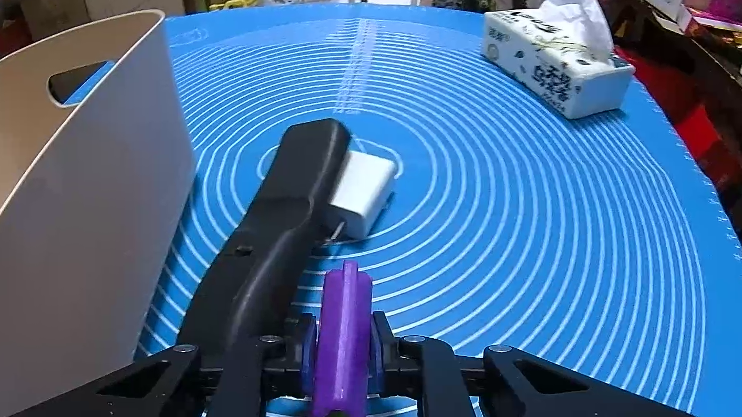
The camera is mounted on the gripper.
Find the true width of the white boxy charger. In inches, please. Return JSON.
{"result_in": 1.2}
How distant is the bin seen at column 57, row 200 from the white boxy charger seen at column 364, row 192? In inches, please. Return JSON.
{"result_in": 5.9}
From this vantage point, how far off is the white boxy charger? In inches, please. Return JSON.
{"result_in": 8.3}
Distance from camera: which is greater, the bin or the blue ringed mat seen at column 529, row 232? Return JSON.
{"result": "blue ringed mat"}
